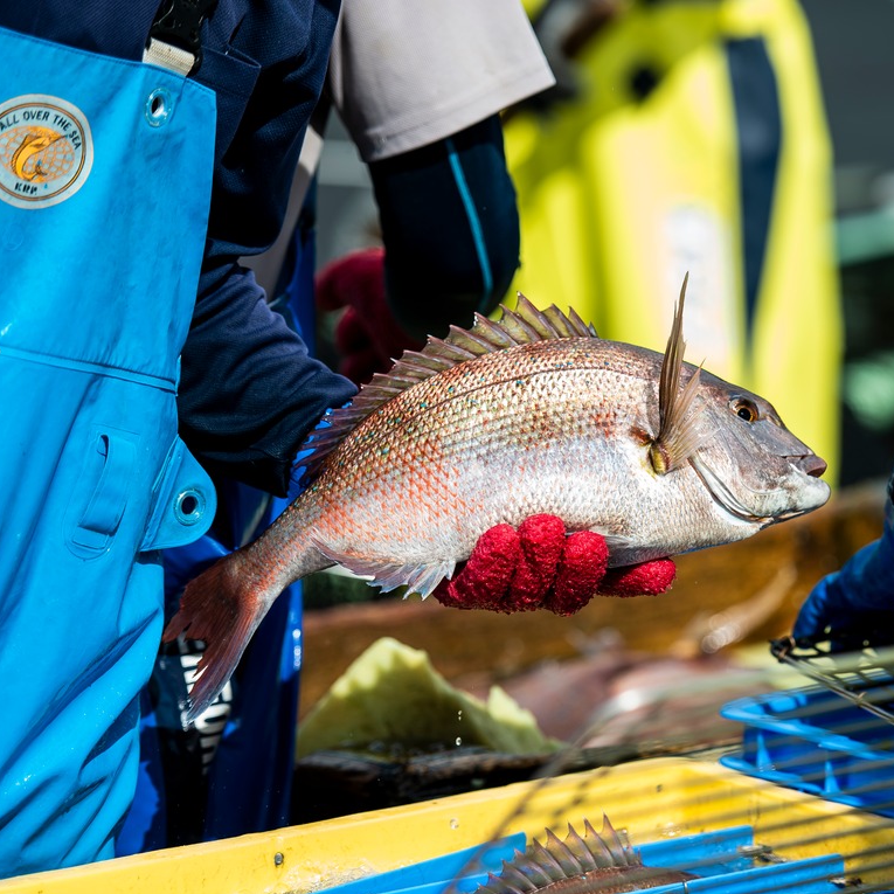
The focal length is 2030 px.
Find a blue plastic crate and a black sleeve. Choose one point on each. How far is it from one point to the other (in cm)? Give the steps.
Blue plastic crate: pixel (858, 748), depth ≈ 130.3 cm
Black sleeve: pixel (447, 228), depth ≈ 136.2 cm
Offset in the image plane ≈ 43.5 cm
Depth offset = 136.2 - 130.3 = 5.9 cm
Total distance = √(offset in the image plane² + depth offset²) = √(43.5² + 5.9²) = 43.9 cm
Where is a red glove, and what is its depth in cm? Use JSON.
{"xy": [547, 570], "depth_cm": 115.0}
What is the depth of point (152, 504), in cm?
117.5
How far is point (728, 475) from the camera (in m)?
1.181
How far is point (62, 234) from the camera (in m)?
1.113
